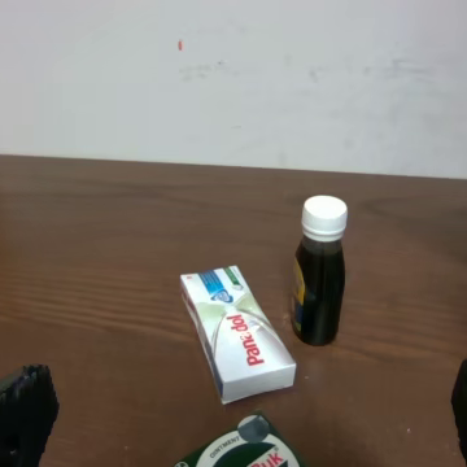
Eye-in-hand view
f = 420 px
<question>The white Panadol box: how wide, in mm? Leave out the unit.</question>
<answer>49</answer>
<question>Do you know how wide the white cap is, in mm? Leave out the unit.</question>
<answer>28</answer>
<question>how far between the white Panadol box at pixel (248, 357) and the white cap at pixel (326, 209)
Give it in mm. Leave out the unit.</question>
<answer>109</answer>
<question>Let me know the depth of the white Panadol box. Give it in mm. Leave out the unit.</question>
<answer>276</answer>
